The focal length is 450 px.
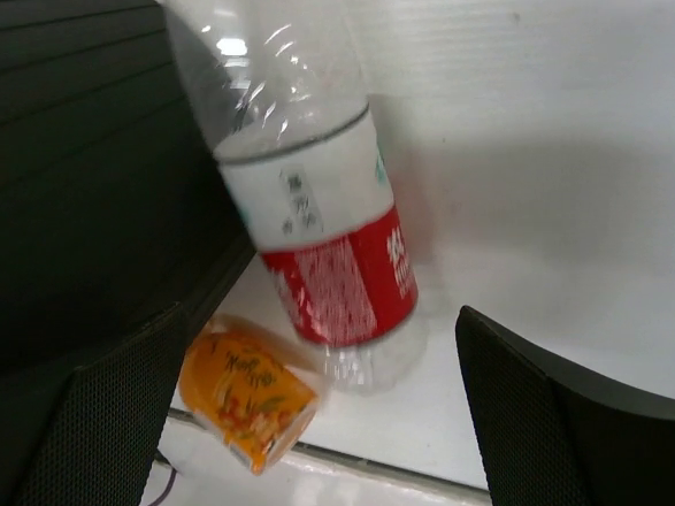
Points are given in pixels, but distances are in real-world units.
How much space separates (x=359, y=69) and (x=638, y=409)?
156 millimetres

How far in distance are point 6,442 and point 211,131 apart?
0.120 meters

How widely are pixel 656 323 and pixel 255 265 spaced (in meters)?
0.210

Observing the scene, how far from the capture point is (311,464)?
15.89 inches

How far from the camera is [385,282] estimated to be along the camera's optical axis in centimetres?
18.2

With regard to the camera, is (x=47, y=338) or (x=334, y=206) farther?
(x=334, y=206)

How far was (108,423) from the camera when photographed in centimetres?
9.8

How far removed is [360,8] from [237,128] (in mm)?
65

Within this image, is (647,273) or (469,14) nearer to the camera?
(469,14)

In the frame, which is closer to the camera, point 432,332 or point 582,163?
point 582,163

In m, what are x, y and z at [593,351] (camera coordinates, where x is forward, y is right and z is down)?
(0.218, 0.126, 0.048)

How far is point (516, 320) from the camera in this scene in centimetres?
22.6

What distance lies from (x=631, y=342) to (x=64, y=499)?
8.89 inches

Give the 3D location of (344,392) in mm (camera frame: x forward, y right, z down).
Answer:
(323, 5, 101)

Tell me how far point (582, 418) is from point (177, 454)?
0.556 m

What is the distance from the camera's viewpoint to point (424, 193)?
204mm

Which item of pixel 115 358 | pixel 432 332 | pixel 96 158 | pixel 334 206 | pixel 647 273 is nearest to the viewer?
pixel 115 358

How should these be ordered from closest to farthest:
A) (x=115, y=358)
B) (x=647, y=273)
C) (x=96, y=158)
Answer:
(x=115, y=358), (x=96, y=158), (x=647, y=273)

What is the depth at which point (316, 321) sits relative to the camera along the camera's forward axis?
0.187 metres

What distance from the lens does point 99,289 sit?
0.134m

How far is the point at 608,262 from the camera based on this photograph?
18.9 cm

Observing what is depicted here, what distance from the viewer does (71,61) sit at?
0.499 feet

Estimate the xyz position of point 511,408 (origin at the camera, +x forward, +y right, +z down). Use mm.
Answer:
(100, 39, 35)
